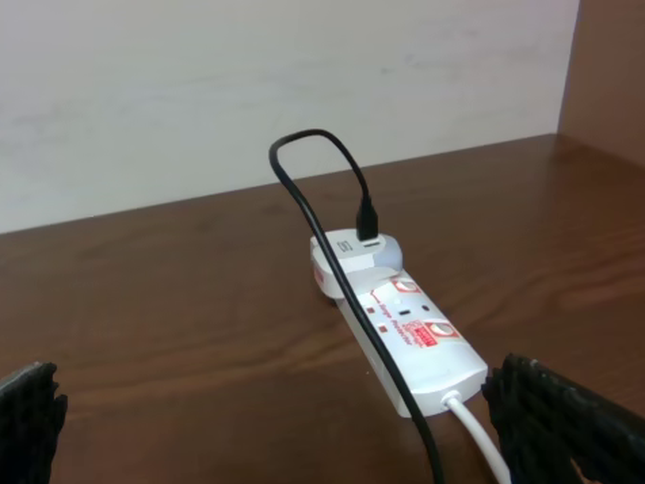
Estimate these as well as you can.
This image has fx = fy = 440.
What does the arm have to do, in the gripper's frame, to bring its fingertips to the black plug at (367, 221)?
right 84 millimeters, then down 62 millimeters, then forward 261 millimeters
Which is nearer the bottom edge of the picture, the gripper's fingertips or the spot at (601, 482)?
the spot at (601, 482)
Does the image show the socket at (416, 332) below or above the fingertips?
above
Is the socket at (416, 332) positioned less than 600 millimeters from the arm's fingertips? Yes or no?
yes
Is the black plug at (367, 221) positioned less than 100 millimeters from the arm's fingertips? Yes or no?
no
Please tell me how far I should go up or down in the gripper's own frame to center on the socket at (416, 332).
down 115 millimeters
